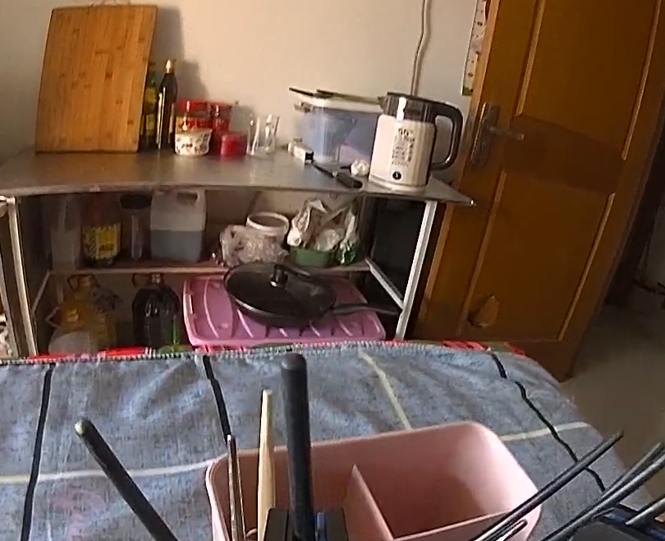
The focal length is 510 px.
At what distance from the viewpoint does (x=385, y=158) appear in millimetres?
1225

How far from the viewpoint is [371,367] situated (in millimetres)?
519

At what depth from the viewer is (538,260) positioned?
1.604 m

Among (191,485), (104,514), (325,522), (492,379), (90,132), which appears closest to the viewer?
(325,522)

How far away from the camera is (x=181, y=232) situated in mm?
1423

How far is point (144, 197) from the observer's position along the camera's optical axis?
1.386m

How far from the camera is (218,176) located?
116.4 cm

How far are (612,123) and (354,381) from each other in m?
1.458

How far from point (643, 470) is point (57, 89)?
1512 mm

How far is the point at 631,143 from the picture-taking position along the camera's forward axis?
150.5 centimetres

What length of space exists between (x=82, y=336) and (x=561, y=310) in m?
1.626

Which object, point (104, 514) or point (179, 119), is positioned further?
point (179, 119)

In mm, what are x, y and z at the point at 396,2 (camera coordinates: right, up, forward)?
(209, 878, 1462)

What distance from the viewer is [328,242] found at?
1573 mm

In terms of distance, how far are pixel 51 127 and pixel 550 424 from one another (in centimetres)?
140.2

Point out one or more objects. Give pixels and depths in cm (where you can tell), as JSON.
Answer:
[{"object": "pale chopstick", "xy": [264, 455]}, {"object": "pink utensil caddy", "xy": [447, 475], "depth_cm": 24.8}]

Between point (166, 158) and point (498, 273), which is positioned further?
point (498, 273)

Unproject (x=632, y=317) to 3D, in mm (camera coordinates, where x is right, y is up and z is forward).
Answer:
(1959, -200, 2886)
